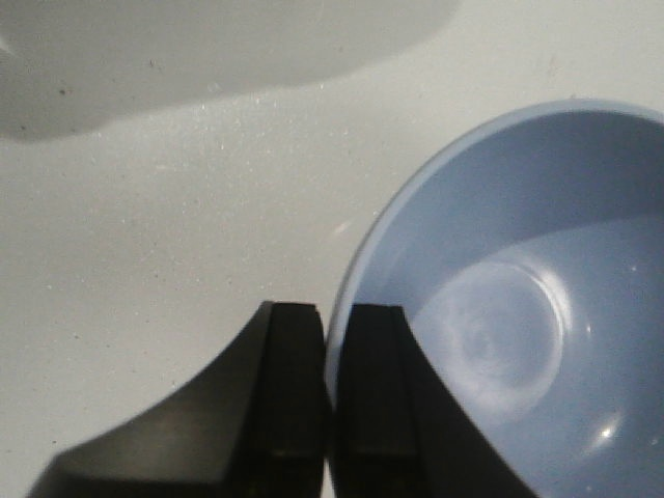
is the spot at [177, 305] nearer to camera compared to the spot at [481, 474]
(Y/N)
N

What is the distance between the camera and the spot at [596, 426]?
16.1 centimetres

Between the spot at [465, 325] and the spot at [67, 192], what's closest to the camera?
The spot at [465, 325]

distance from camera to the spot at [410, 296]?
15.5 centimetres

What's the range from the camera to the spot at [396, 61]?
24.5 centimetres

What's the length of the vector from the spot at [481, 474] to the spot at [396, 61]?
20.9 centimetres

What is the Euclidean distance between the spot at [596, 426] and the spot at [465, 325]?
5.2 centimetres

